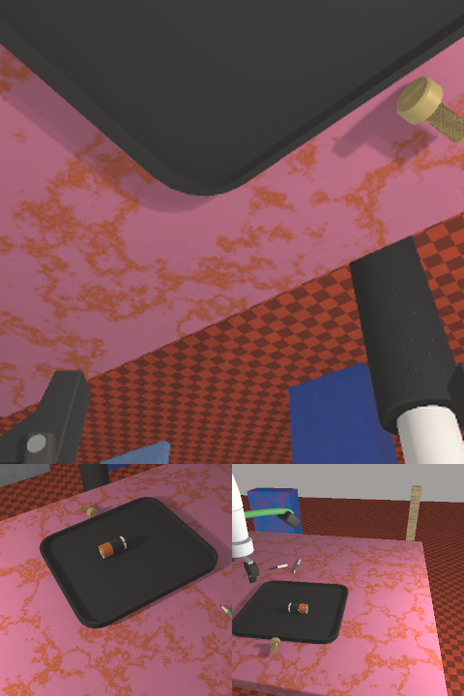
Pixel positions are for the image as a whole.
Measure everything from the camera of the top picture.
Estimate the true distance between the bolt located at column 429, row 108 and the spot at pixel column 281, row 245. 13.9 cm.
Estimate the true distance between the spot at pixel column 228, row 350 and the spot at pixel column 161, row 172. 133.8 cm.
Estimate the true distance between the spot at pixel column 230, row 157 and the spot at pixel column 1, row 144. 13.9 cm.
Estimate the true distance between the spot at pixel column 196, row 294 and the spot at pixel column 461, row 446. 28.4 cm.
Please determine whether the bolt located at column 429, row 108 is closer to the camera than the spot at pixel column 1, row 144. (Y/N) Y.
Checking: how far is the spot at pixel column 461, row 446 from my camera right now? 42.6 cm.
